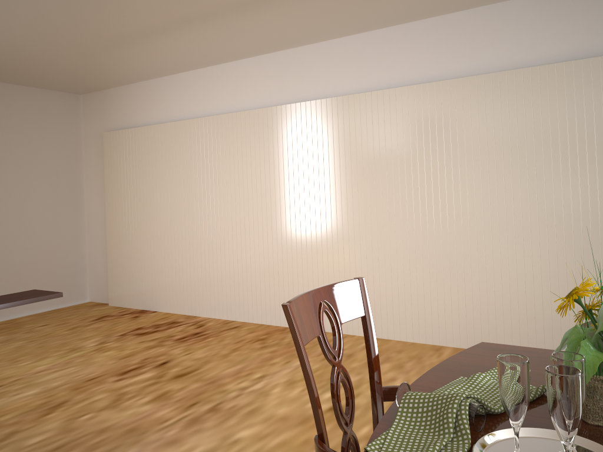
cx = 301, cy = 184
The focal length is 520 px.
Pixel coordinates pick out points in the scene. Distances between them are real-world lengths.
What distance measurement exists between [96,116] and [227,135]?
207 cm

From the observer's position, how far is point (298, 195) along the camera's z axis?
14.7 ft

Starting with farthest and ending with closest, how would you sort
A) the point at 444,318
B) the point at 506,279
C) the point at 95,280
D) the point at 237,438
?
the point at 95,280, the point at 444,318, the point at 506,279, the point at 237,438

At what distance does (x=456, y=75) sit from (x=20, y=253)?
4.69 metres

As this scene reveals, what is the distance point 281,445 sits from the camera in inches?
94.8

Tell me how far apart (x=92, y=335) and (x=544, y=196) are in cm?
383

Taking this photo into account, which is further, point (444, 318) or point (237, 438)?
point (444, 318)

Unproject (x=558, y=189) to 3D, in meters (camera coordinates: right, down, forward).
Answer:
(1.69, 0.03, 3.41)

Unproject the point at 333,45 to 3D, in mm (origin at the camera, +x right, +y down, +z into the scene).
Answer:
(270, -1173, 4381)

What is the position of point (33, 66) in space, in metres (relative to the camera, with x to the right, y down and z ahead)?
(-2.50, -1.10, 4.85)

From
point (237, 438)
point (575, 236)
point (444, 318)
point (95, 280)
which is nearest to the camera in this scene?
point (237, 438)

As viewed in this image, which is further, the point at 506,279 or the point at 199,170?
the point at 199,170

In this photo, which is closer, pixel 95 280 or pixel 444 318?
pixel 444 318

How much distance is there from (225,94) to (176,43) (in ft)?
2.66

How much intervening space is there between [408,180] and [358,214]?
1.65ft

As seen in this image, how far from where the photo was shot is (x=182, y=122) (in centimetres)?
522

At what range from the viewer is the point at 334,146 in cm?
430

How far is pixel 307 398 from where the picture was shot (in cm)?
295

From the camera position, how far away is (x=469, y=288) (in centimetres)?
372

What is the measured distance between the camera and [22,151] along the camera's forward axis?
18.3ft

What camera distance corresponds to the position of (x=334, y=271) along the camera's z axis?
14.1ft

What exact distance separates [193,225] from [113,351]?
1480 mm

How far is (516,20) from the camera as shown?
361 centimetres
